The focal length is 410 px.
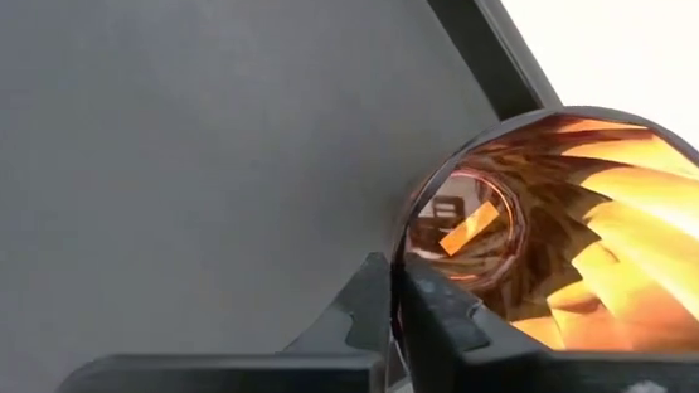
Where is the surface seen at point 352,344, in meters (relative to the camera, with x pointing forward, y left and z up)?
(0.061, 0.000, -0.022)

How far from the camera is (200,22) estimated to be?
19.9 cm

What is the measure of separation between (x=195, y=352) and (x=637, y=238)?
0.201 m

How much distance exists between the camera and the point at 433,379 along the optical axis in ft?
0.252

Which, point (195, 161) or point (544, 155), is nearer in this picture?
point (544, 155)

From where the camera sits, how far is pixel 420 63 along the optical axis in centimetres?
20.1

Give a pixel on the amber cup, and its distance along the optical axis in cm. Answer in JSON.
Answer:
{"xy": [587, 246], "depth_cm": 13.4}

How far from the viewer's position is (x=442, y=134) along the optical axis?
20.3cm

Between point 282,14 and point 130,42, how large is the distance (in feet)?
0.249

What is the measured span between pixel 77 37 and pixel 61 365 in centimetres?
16.6

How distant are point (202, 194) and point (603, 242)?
0.571ft

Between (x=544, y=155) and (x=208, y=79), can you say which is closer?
(x=544, y=155)

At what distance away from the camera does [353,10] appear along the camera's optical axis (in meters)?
0.199

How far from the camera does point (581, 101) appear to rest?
20.9 centimetres

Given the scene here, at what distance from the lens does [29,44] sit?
20.0 cm

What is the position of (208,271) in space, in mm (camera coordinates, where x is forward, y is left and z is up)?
(207, 71, -38)

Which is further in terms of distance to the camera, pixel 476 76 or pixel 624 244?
pixel 476 76

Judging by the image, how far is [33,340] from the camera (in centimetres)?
20.9
